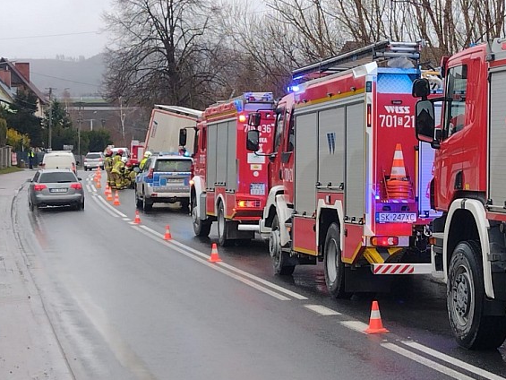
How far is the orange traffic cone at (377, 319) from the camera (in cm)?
1171.9
